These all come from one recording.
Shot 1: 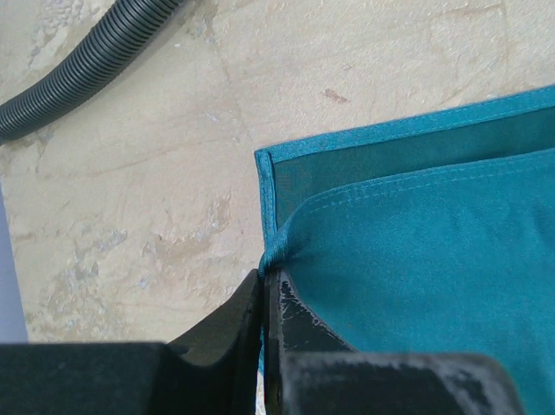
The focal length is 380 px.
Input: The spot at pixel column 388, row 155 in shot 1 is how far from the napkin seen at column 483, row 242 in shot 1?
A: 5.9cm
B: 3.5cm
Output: A: 5.9cm
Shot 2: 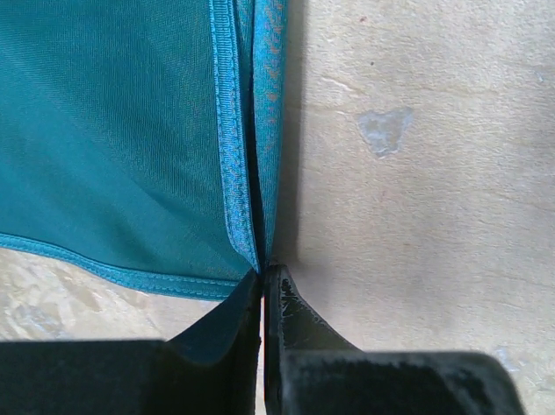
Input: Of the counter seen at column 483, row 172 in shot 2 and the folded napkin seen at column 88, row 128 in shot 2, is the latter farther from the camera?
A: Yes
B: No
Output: A: Yes
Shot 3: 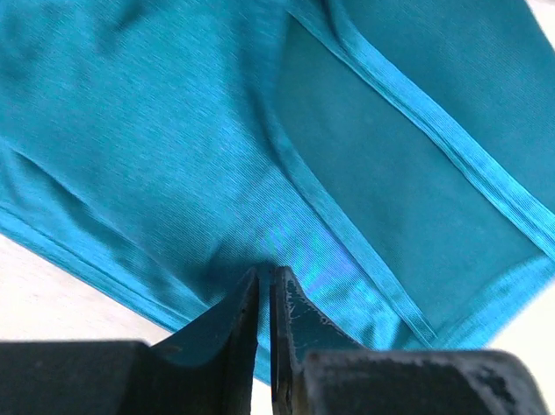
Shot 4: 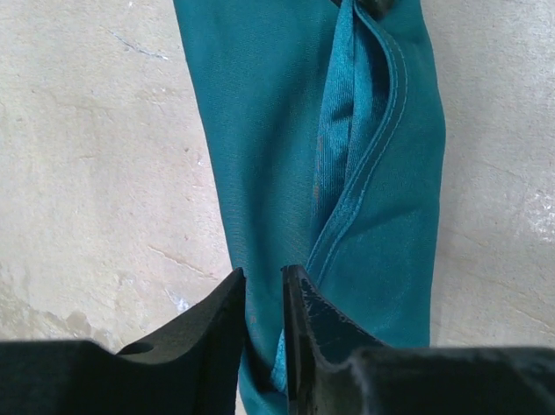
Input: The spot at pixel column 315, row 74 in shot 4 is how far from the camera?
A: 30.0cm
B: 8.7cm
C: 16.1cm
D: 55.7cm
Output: C: 16.1cm
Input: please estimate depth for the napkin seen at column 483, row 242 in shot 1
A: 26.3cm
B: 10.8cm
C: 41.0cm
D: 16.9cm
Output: D: 16.9cm
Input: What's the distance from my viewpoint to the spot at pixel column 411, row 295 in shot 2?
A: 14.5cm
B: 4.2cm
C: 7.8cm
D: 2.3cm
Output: A: 14.5cm
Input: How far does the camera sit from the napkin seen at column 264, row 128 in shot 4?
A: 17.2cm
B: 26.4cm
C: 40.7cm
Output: A: 17.2cm
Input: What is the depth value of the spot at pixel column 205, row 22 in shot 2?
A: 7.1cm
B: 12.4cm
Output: B: 12.4cm
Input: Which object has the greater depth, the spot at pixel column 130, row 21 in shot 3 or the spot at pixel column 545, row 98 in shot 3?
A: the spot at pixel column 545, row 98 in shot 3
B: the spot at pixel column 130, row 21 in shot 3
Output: A: the spot at pixel column 545, row 98 in shot 3
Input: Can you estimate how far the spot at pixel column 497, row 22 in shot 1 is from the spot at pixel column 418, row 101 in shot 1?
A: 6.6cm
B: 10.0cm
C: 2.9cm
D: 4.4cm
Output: D: 4.4cm
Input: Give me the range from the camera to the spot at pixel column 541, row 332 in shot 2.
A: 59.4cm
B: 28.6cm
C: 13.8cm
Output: C: 13.8cm
